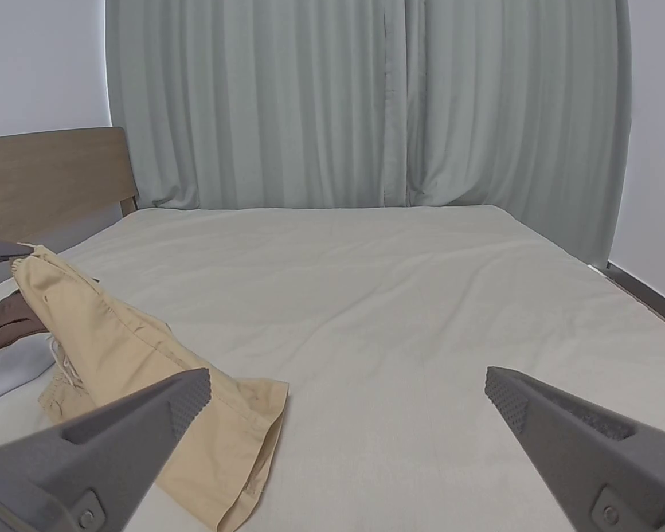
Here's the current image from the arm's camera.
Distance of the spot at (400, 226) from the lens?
114.3 centimetres

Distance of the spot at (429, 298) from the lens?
66.6 centimetres

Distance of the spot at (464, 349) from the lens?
50.1 centimetres

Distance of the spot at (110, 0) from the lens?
95.8 centimetres

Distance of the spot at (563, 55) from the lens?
96.5 centimetres

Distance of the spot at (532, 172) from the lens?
127.9 centimetres

